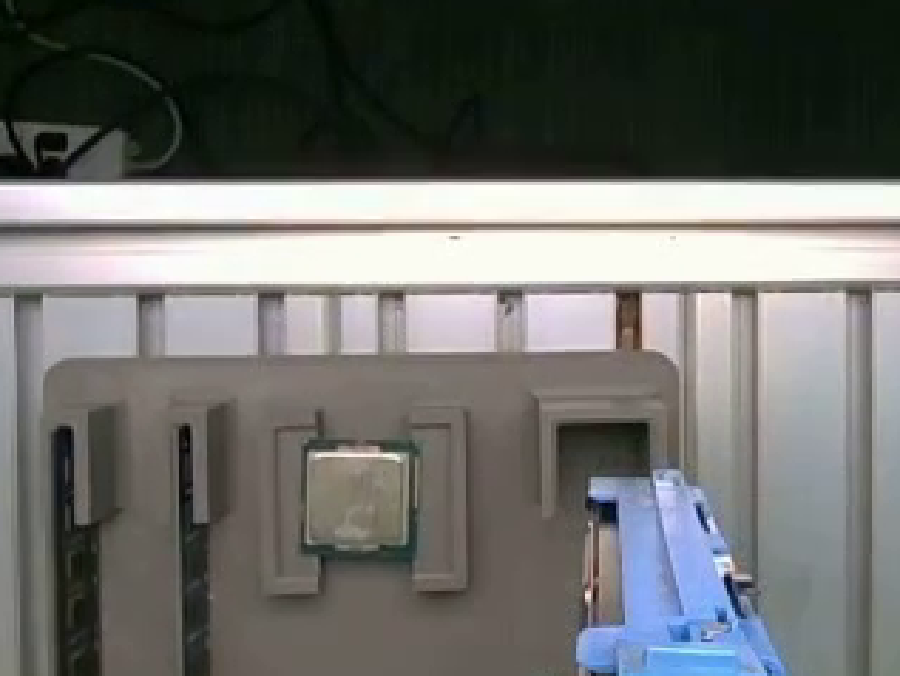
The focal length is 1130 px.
| grip width for the small chip (cm) | 3.4 |
